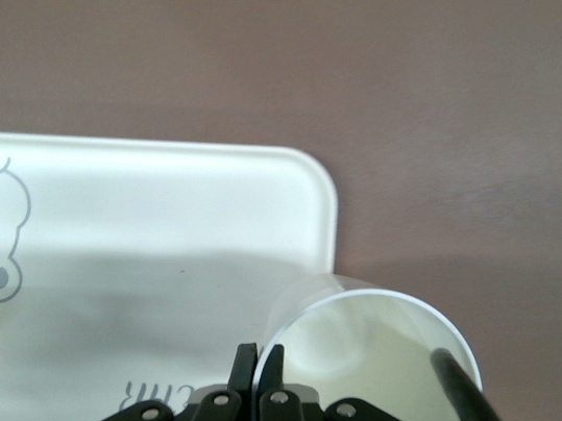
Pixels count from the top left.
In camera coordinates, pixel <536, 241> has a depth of 0.24 m.
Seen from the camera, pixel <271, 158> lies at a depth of 0.24 m.
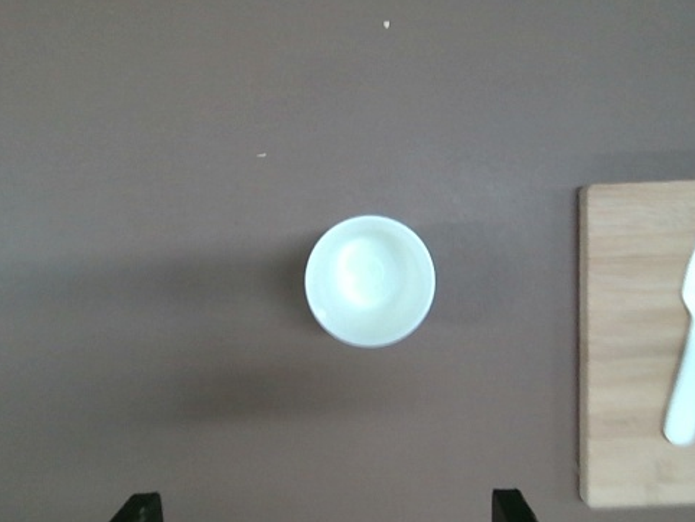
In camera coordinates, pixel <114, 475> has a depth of 0.41 m.
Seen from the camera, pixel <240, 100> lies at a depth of 0.40 m.
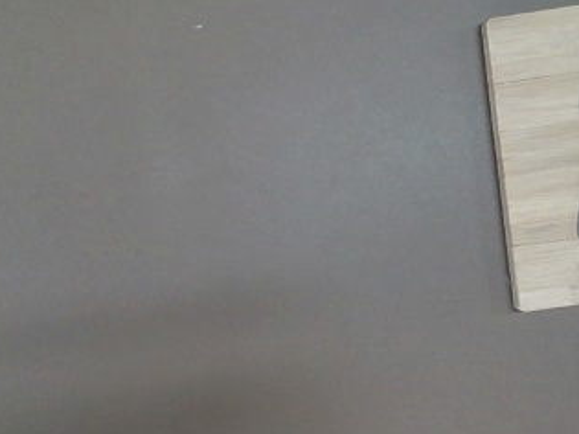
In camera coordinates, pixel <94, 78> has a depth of 0.60 m.
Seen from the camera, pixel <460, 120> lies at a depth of 0.59 m.
